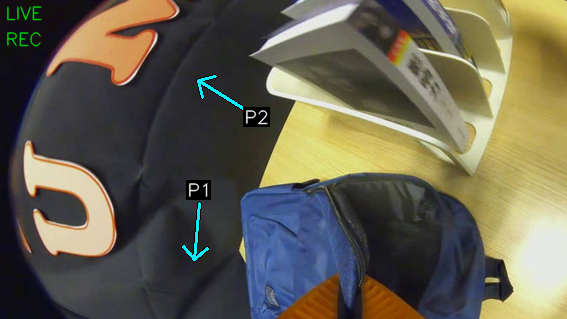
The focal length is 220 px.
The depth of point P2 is 39 cm.
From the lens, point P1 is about 56 cm away.
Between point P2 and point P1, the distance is 53 cm.
